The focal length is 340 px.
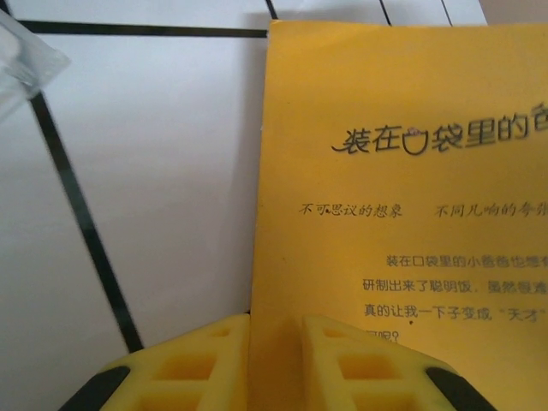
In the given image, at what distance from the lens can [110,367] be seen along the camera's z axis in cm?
6.6

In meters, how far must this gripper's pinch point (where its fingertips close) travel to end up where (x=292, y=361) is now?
0.009

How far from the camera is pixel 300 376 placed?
9.2 centimetres

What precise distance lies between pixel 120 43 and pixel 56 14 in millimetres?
17

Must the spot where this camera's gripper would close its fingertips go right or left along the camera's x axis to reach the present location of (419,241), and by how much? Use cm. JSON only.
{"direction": "right", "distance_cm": 4.5}

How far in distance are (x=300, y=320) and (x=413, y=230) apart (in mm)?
46

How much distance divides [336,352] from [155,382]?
36mm

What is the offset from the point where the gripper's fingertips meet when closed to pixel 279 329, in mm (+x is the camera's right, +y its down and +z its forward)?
(1, 0, 1)

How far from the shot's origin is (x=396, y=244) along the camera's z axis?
106 mm

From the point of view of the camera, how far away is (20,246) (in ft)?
0.259

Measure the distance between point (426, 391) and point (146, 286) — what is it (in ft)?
0.236

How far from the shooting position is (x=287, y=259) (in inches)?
4.02

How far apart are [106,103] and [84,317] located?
0.194 ft

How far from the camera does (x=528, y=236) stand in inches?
4.23

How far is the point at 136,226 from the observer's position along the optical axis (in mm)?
95

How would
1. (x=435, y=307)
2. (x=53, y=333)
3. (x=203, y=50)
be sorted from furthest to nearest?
(x=203, y=50)
(x=435, y=307)
(x=53, y=333)

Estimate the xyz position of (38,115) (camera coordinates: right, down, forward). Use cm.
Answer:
(-6.0, -2.4, 8.6)

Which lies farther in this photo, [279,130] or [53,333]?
[279,130]

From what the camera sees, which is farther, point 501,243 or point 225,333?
point 501,243

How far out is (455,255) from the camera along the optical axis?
106mm

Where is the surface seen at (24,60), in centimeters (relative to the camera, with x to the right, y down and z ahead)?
(-6.4, -3.8, 8.6)

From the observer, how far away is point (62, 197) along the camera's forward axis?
0.282ft

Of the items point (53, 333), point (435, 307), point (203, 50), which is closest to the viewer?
point (53, 333)

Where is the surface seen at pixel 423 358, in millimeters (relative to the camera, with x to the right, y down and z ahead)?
(30, 30, 67)

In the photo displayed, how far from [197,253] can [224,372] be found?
4.7 cm

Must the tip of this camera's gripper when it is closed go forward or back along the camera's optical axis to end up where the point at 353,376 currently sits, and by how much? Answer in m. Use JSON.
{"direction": "back", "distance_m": 0.021}
